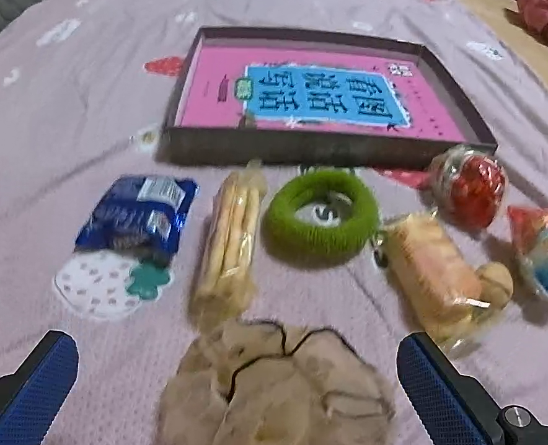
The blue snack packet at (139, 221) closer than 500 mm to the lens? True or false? True
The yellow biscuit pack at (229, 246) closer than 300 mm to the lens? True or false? True
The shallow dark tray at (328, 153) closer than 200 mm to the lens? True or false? False
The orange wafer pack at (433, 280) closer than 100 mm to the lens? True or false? False
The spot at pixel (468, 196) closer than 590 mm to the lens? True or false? True
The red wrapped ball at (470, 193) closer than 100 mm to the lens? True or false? False
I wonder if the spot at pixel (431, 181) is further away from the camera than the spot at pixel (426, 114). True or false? False
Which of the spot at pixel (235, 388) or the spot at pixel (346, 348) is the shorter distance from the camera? spot at pixel (235, 388)
